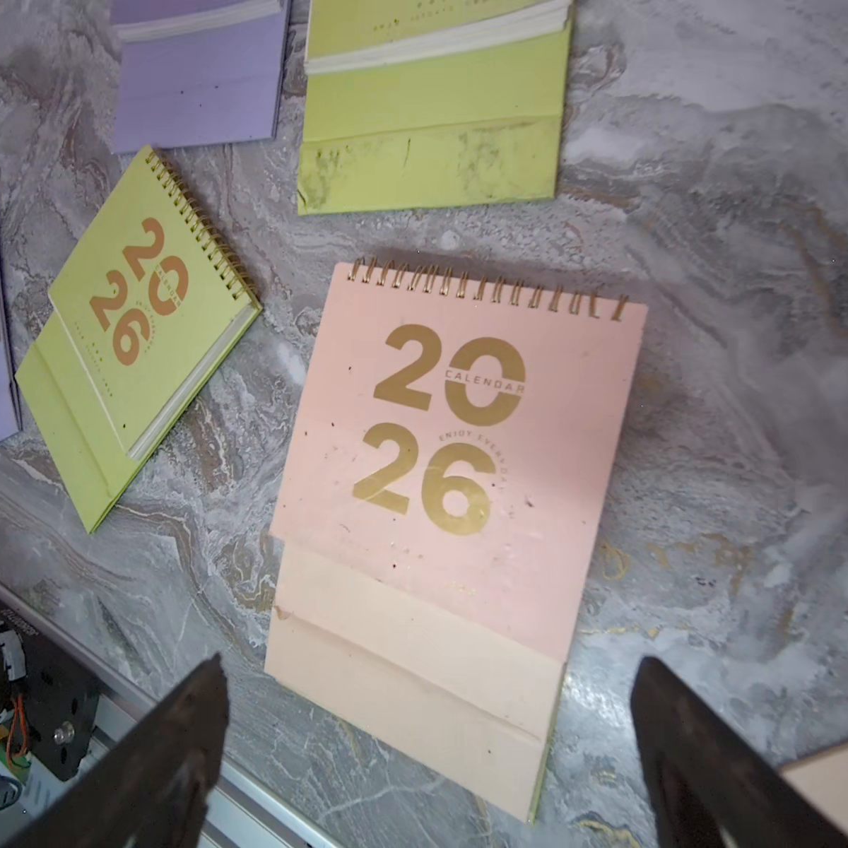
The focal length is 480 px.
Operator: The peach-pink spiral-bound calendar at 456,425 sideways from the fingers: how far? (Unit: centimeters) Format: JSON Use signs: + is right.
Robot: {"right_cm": 1.4}
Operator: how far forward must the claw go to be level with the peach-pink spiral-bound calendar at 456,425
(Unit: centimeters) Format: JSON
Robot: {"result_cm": 12.2}
